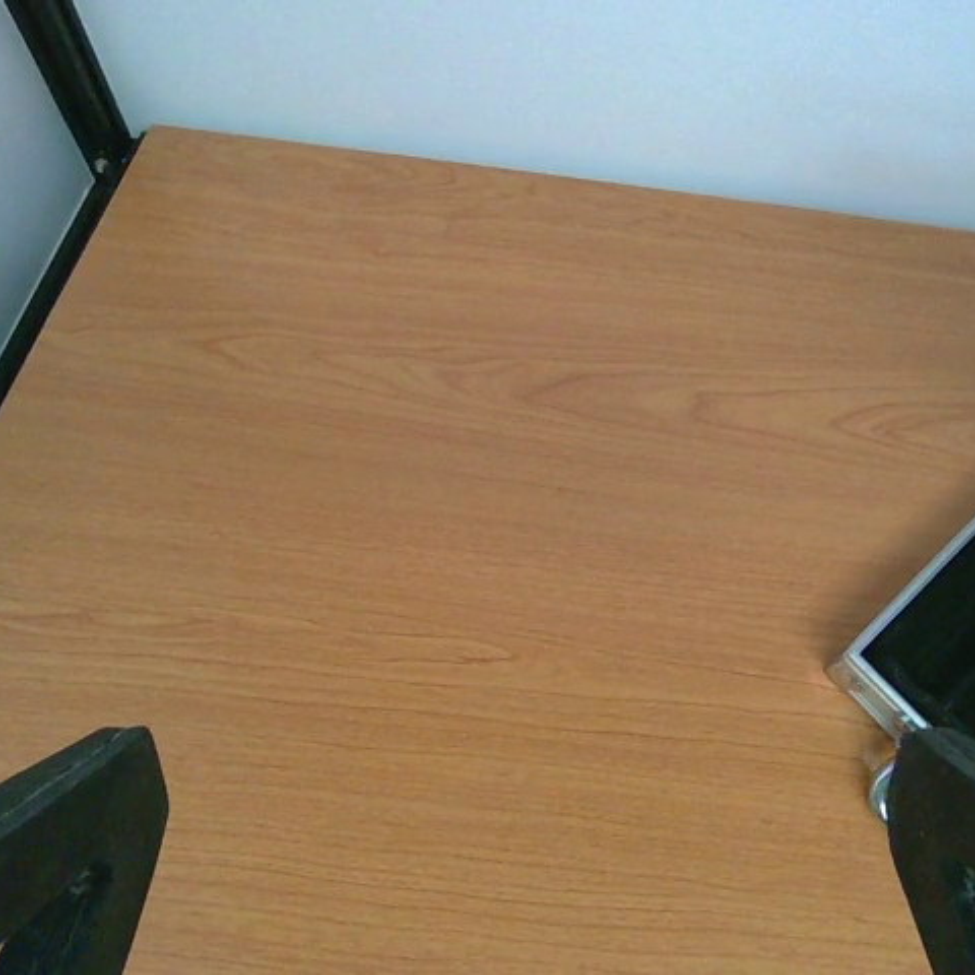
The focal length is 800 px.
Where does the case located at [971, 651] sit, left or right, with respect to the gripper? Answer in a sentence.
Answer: Relative to my fingers, the case is on my right.
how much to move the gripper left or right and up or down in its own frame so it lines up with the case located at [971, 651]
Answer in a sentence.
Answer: The in-plane displacement from the gripper axis to the case located at [971, 651] amounts to 237 mm to the right and 181 mm down.
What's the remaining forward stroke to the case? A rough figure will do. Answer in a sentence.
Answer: The forward distance from the fingertips along the gripper's pointing direction to the case is 273 mm.
